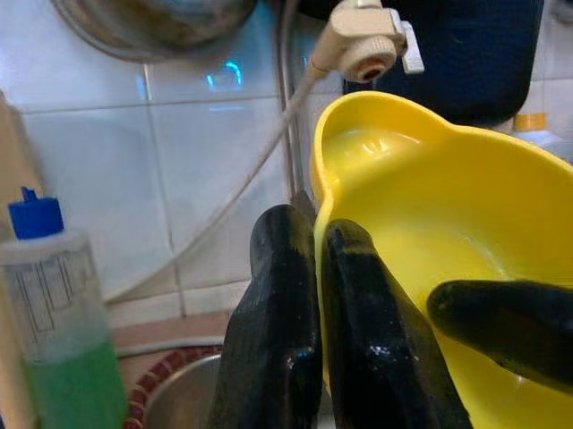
1. Tell me the distance between the camera and the spot at pixel column 142, row 410. Report lengths in centimeters. Digits only.
32.9
2. What's nearer the camera in this picture, the spot at pixel column 518, row 36 or the spot at pixel column 38, row 52?
spot at pixel column 38, row 52
3. Could you tell me how far apart the spot at pixel column 142, row 410 and the spot at pixel column 518, row 36 really are? Report lengths in centimeters. Digits only.
61.9
